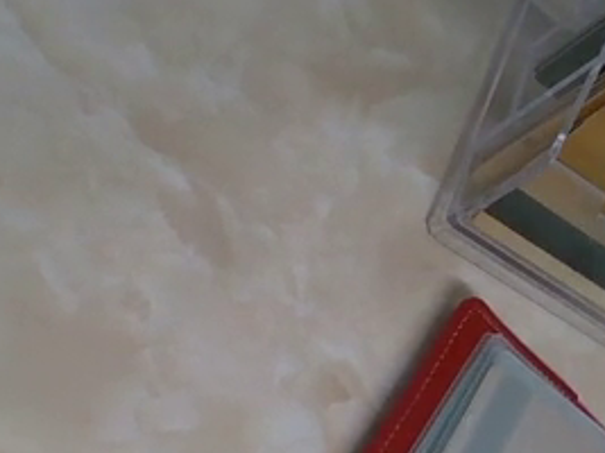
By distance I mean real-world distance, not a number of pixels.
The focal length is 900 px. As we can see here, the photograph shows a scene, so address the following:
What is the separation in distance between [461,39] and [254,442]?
5.93 inches

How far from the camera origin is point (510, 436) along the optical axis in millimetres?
288

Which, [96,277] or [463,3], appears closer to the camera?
[96,277]

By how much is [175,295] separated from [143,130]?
0.048 m

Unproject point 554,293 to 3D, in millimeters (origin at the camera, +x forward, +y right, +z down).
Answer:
(313, 85, 23)

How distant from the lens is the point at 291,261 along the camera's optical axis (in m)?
0.273

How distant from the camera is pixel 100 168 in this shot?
0.818ft

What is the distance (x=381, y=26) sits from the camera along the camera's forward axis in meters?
0.299

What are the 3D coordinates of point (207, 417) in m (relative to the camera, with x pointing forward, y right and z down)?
(0.253, -0.027, 0.055)

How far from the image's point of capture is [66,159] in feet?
0.805

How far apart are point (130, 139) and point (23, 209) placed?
37 millimetres

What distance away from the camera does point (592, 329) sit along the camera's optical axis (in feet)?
1.053

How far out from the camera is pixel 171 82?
263 millimetres

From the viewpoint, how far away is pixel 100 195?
0.248 meters

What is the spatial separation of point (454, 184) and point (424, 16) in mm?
56

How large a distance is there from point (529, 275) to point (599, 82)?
0.070 metres

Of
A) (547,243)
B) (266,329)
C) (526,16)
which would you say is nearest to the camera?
(266,329)

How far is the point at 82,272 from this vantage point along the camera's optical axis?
0.243 m

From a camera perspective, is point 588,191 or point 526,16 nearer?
point 588,191

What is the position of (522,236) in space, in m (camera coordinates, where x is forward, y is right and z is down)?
(0.298, 0.070, 0.004)

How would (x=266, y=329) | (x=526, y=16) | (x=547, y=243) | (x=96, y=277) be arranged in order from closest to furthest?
(x=96, y=277), (x=266, y=329), (x=547, y=243), (x=526, y=16)

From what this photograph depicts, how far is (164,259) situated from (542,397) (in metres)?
0.133

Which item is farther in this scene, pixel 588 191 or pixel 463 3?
pixel 463 3
